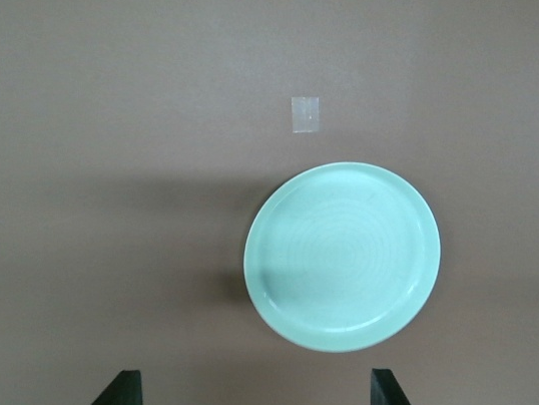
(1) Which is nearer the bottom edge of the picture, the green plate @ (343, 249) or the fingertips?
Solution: The fingertips are nearer the bottom of the picture than the green plate @ (343, 249).
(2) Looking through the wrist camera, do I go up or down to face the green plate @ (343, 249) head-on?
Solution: Direction: up.
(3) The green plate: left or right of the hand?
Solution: Should be right.
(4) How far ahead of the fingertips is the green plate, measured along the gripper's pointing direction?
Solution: Around 21.0cm forward.
